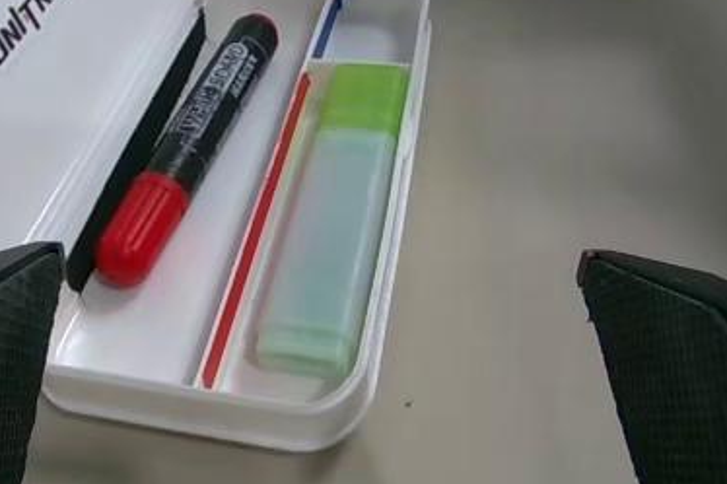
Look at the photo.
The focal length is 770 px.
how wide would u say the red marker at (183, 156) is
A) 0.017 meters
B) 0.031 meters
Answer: A
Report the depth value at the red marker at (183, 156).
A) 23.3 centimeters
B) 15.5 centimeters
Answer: A
